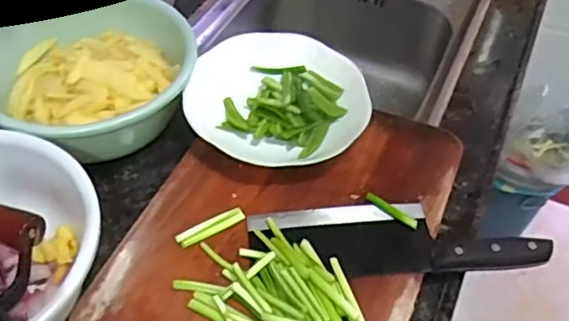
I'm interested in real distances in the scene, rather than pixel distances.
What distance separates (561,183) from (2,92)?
1136 millimetres

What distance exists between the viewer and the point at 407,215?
610 mm

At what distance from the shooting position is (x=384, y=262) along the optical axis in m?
0.59

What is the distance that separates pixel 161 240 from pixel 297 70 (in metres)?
0.28

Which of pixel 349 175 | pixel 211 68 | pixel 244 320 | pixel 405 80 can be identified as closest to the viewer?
pixel 244 320

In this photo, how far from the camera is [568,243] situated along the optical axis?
5.306ft

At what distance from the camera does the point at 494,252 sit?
57.9cm

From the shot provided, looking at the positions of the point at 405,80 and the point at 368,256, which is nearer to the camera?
the point at 368,256

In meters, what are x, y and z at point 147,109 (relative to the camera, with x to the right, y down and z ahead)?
(-0.151, -0.056, 0.658)

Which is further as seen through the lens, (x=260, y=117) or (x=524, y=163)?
(x=524, y=163)

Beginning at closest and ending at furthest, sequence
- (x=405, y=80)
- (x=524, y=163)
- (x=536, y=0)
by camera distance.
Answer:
(x=536, y=0)
(x=405, y=80)
(x=524, y=163)

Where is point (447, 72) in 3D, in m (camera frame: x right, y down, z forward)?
(0.227, -0.122, 0.831)

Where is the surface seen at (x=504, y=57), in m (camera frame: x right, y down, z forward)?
(0.316, -0.148, 0.860)

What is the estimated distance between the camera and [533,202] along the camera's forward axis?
1.48 m

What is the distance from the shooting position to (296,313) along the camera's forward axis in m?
0.52

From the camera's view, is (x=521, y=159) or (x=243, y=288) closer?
(x=243, y=288)

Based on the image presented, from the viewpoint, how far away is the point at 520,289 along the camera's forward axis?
4.867 ft

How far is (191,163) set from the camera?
652 mm

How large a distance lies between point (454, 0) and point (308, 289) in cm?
65.1

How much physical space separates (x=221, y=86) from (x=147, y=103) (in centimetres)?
9.6

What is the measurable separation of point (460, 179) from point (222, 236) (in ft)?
0.95

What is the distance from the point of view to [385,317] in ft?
1.78

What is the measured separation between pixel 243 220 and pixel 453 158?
0.25m
